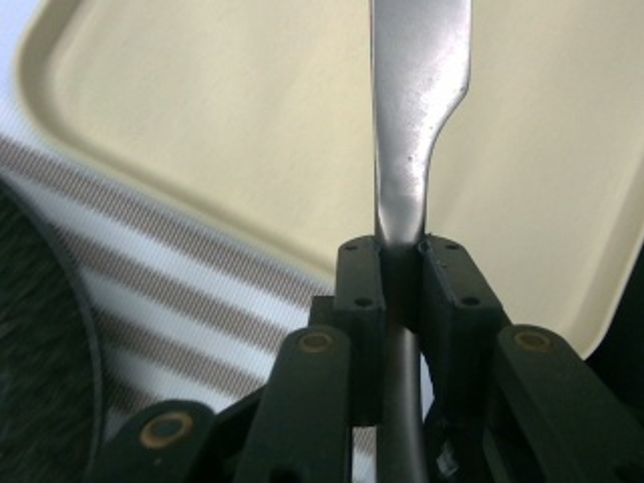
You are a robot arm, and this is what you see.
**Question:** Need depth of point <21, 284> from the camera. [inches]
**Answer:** 7.2 in

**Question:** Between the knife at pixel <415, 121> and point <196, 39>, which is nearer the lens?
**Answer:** The knife at pixel <415, 121>

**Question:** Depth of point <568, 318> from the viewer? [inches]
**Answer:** 7.9 in

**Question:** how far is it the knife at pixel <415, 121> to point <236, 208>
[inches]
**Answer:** 4.8 in

